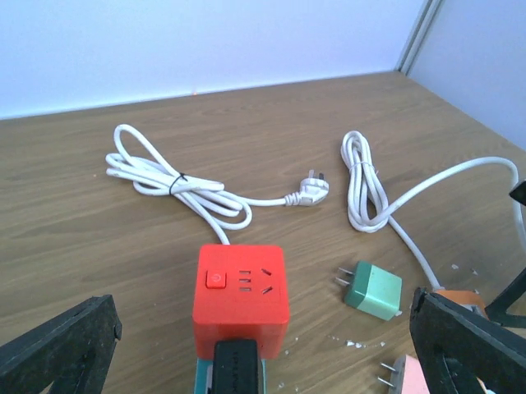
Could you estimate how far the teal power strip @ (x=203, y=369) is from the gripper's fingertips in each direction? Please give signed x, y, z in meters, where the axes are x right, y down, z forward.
(-0.042, 0.085, 0.129)
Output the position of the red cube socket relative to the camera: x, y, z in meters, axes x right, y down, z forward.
(-0.012, 0.062, 0.201)
